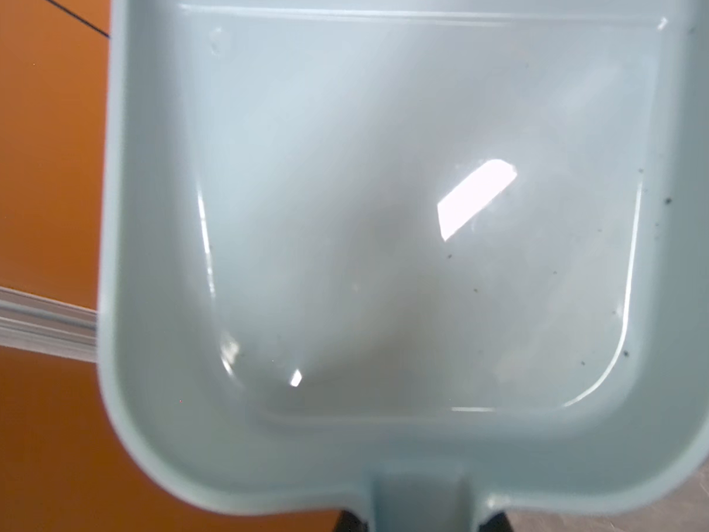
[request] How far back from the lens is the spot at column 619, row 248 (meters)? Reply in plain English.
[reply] Measured from the camera, the spot at column 619, row 248 is 0.089 m away.
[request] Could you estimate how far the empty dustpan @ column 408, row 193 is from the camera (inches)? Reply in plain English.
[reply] The empty dustpan @ column 408, row 193 sits 4.1 in from the camera.
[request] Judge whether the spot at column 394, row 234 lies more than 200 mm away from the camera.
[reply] No.
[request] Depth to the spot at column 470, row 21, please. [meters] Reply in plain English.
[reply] Seen from the camera, the spot at column 470, row 21 lies at a depth of 0.097 m.
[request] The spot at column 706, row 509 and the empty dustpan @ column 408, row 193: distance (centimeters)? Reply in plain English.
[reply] A string stretched from the spot at column 706, row 509 to the empty dustpan @ column 408, row 193 would measure 41.1 cm.
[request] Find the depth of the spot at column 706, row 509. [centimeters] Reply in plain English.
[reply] Seen from the camera, the spot at column 706, row 509 lies at a depth of 29.6 cm.
